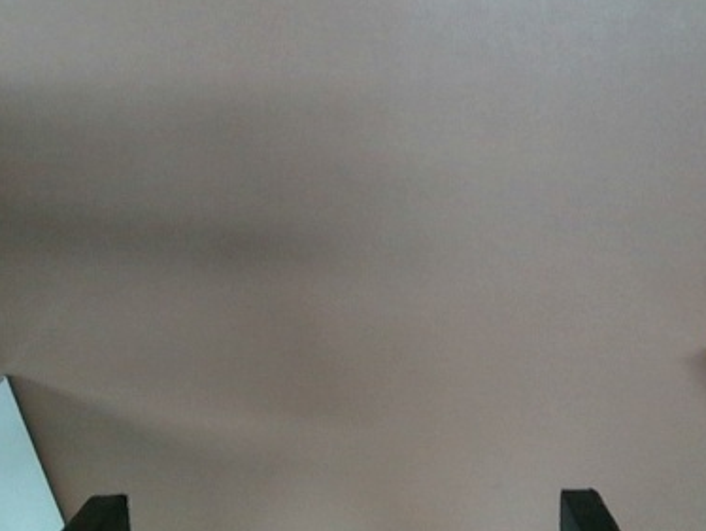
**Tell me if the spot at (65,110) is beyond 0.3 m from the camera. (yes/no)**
yes

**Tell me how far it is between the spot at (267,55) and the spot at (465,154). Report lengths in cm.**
roughly 16.4 cm

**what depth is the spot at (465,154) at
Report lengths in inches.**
roughly 21.6 in

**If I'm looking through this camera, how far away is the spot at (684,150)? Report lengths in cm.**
roughly 53.9 cm

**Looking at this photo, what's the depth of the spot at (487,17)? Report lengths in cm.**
roughly 51.8 cm

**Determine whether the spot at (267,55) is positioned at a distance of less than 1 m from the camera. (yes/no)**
yes

